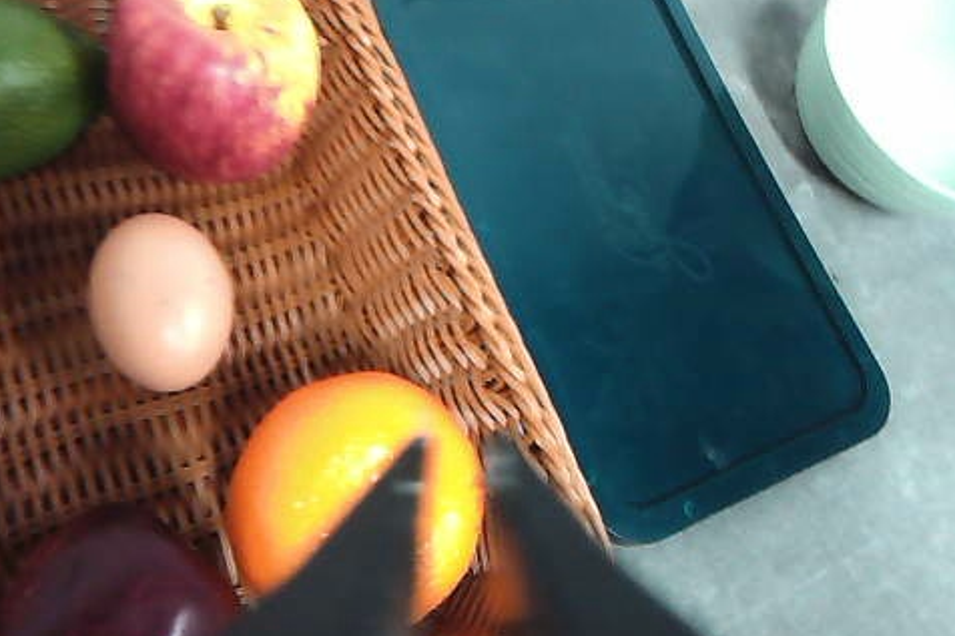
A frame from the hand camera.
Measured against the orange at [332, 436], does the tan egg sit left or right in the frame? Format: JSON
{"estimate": "left"}
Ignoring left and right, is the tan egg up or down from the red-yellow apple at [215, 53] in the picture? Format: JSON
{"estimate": "down"}
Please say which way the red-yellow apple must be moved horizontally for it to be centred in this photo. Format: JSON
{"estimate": "right"}
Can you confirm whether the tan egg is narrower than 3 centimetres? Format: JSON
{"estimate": false}
